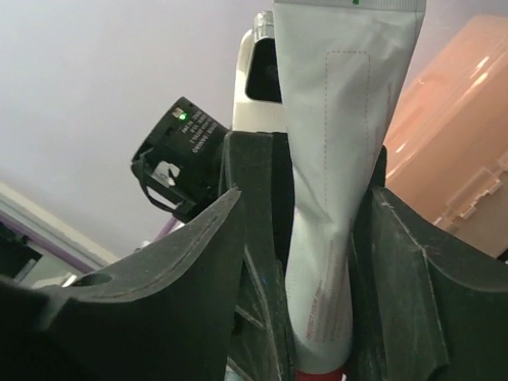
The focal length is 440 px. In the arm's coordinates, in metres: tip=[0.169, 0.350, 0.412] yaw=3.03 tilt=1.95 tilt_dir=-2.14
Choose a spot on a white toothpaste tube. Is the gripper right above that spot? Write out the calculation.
White toothpaste tube: at (347, 26)
Where the gripper would land: (300, 200)
Offset right in the picture ~ 0.052 m
Offset up in the picture ~ -0.006 m (as if seen from straight overhead; perspective puts the point's pixel above the landing spot)
Picture right, in the arm's axes = (cos(yaw), sin(yaw)) = (cos(3.03), sin(3.03)) = (-0.994, 0.111)
Picture up, in the arm's axes = (-sin(yaw), cos(yaw)) = (-0.111, -0.994)
Move = offset right * picture right + offset up * picture up = 0.052 * (-0.994, 0.111) + (-0.006) * (-0.111, -0.994) = (-0.051, 0.012) m
Target = tip + move = (0.169, 0.350) + (-0.051, 0.012) = (0.118, 0.362) m
Length of the move = sqrt((-0.051)**2 + 0.012**2) = 0.052 m
Lined up (within 0.02 m)? 0.052 >= 0.02, so no
